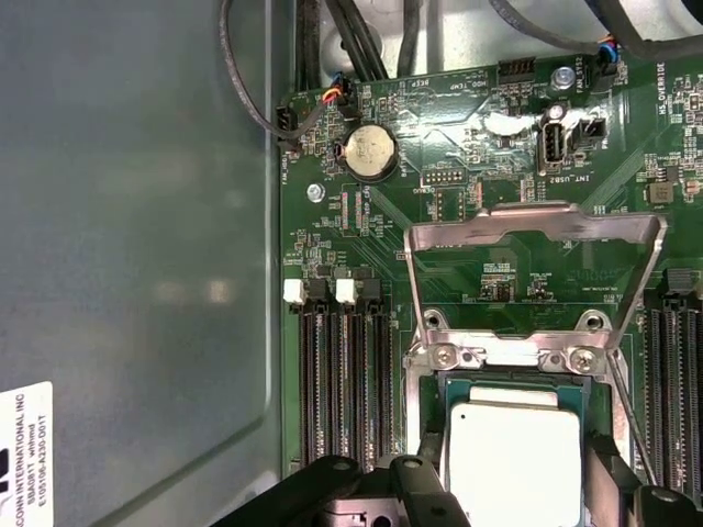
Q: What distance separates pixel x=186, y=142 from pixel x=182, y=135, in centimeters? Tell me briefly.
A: Measured in 3D, the distance from pixel x=186, y=142 to pixel x=182, y=135 is 0.2 centimeters.
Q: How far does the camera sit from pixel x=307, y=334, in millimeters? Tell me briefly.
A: Measured from the camera, pixel x=307, y=334 is 153 millimeters away.
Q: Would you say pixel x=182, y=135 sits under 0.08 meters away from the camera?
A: no
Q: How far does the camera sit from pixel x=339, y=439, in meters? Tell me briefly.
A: From where the picture was taken, pixel x=339, y=439 is about 0.152 meters away.
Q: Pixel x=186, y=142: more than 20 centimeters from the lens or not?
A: no
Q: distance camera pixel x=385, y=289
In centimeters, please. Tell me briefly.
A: Relative to the camera, pixel x=385, y=289 sits at a depth of 14.9 centimeters.
